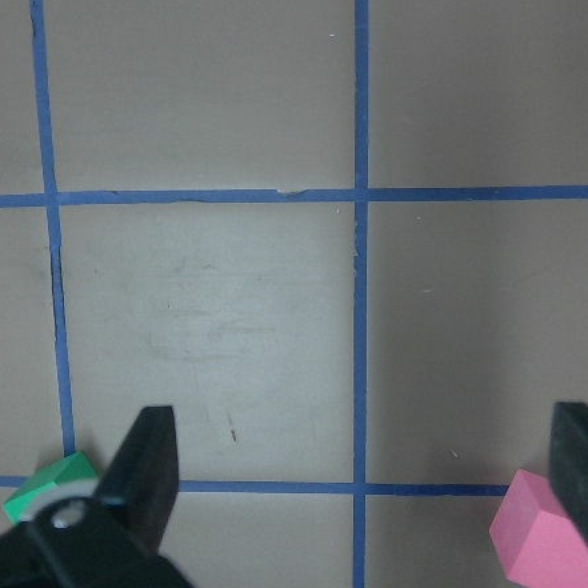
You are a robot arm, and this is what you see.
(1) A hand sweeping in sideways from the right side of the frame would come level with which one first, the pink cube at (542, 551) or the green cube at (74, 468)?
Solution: the pink cube
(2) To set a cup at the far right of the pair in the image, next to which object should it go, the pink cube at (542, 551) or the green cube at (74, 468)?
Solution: the pink cube
